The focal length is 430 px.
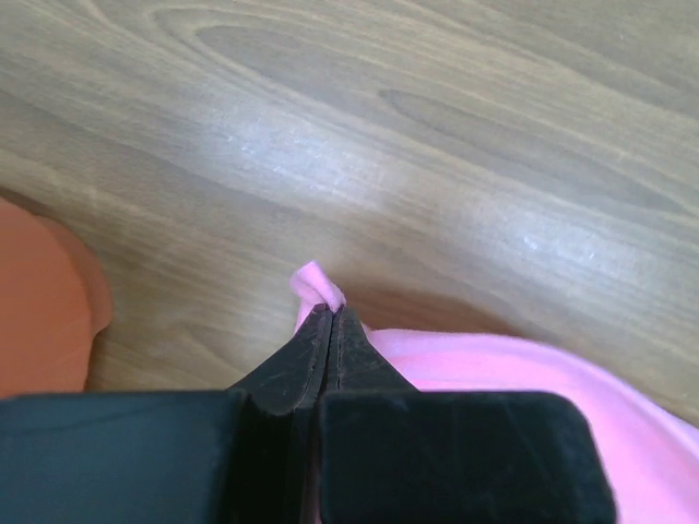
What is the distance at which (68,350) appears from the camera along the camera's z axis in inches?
7.42

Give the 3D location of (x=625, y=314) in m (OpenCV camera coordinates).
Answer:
(0.134, 0.023, 0.208)

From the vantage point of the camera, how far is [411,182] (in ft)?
0.69

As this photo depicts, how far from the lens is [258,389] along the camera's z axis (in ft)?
0.26

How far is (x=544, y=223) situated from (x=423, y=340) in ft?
0.27

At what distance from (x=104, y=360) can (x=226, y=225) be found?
105 mm

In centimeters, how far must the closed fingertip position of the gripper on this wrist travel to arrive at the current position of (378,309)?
7.1

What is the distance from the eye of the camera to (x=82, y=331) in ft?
0.65

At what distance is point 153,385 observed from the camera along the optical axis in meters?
0.23

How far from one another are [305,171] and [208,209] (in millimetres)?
54

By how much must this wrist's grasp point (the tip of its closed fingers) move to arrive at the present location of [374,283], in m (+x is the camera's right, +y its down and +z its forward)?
(0.017, -0.009, 0.067)

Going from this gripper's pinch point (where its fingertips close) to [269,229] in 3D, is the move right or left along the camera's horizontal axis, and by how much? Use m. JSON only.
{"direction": "left", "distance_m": 0.037}

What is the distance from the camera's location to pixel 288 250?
21.8 cm

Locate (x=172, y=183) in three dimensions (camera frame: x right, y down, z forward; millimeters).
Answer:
(-93, -43, 219)

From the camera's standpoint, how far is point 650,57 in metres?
0.19

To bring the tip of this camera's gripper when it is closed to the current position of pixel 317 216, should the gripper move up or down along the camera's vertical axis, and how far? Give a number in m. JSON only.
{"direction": "up", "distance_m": 0.042}

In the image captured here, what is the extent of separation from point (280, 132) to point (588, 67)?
148 millimetres

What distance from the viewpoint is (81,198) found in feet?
0.73

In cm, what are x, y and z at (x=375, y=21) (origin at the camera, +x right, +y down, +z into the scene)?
(1.1, -11.7, 20.0)

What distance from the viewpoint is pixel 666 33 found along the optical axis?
0.623ft

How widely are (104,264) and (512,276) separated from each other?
213 millimetres

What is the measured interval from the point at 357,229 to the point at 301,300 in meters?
0.05
